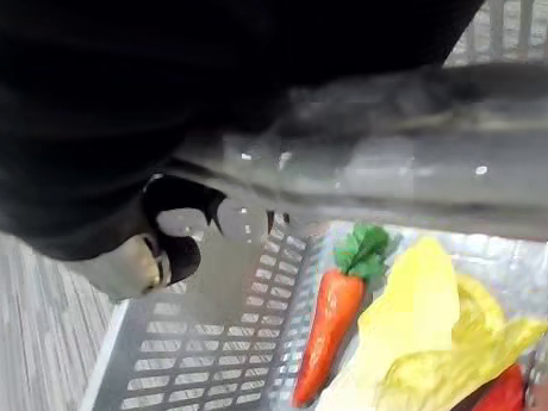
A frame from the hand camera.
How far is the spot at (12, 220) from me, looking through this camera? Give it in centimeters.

6.5 cm

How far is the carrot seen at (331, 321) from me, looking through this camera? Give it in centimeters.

31.6 cm

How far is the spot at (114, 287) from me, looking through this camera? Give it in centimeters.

9.7 cm

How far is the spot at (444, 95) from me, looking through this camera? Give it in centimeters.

5.7 cm

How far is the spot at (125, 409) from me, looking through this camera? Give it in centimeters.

23.3 cm

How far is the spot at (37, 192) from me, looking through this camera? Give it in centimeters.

6.0 cm

